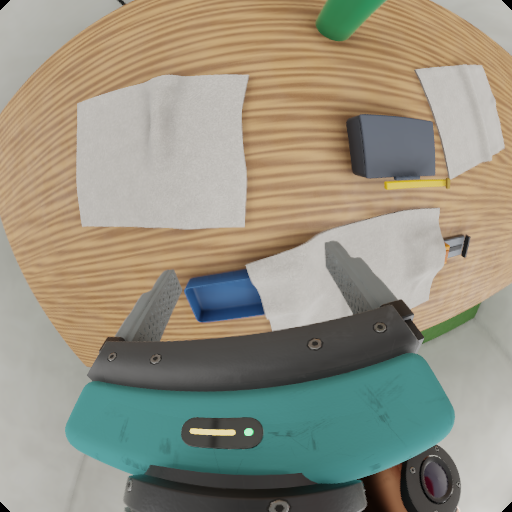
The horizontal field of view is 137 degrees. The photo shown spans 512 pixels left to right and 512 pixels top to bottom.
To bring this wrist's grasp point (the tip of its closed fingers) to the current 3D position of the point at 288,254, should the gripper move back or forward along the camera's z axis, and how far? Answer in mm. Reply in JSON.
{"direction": "forward", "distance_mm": 163}

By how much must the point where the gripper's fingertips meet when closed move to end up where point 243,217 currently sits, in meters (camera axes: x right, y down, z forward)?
(-0.014, -0.066, 0.163)

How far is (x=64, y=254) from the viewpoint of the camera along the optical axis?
0.34m

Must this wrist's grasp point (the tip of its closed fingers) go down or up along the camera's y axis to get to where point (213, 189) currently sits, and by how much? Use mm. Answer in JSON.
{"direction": "up", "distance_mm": 105}

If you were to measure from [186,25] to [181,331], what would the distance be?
1.896 feet

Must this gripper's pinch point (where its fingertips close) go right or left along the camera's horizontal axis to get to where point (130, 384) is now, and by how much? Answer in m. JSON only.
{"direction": "left", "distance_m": 0.034}

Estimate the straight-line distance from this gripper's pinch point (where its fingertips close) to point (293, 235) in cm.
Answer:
19.8

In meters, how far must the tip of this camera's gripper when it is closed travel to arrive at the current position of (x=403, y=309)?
0.10

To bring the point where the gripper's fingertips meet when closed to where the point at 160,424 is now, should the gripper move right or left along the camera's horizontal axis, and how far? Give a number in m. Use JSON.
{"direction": "left", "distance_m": 0.019}

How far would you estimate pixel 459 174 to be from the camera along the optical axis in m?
0.27

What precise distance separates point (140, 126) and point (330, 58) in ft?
1.00

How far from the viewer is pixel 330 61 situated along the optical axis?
0.690 ft

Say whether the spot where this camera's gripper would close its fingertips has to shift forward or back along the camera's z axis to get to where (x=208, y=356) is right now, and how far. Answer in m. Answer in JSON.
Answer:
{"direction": "back", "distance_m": 0.094}

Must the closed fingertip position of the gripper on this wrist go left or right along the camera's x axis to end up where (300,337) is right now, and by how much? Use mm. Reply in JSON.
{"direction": "right", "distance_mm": 18}

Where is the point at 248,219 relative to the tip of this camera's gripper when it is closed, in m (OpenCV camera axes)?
(-0.006, -0.064, 0.170)

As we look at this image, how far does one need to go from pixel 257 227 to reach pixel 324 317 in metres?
0.23

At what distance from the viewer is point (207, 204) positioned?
0.31 meters

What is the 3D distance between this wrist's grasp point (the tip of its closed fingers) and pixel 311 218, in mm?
204

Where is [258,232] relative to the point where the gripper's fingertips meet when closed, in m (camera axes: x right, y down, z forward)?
(0.009, -0.045, 0.180)

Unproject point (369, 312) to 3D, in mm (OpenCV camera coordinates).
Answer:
(37, 18, 61)
